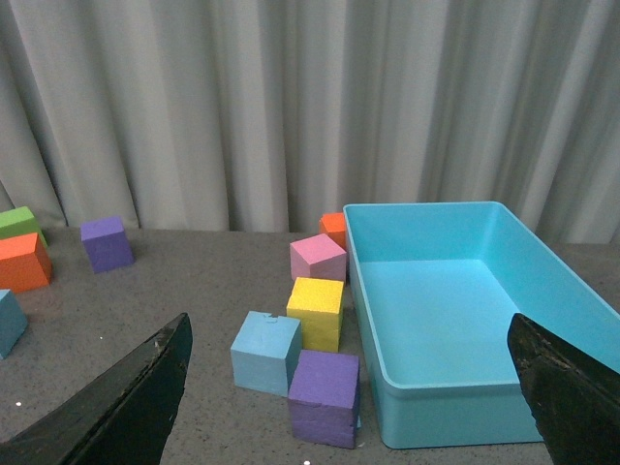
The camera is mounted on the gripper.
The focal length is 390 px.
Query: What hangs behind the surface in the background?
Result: A pale grey curtain hangs in folds across the background.
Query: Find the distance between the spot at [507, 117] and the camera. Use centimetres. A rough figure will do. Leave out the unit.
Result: 58
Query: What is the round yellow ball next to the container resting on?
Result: The yellow object isn't a ball but a block, and it rests on the dark speckled surface.
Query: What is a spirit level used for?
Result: It is used to check whether a surface is perfectly horizontal or vertical.
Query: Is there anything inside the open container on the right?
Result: No, the container looks empty.
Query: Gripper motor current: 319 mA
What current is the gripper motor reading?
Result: 319 mA
